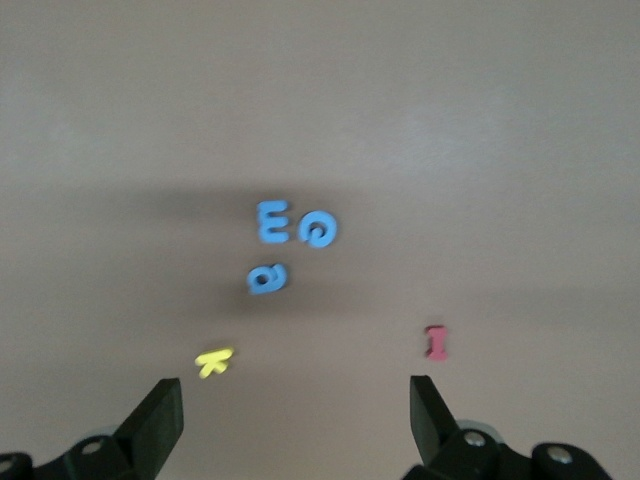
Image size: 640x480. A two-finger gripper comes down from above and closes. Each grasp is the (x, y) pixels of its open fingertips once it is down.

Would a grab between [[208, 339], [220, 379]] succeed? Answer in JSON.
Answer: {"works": true}

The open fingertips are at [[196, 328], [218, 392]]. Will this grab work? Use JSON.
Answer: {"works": true}

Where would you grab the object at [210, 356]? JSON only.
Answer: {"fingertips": [[211, 338], [223, 379]]}

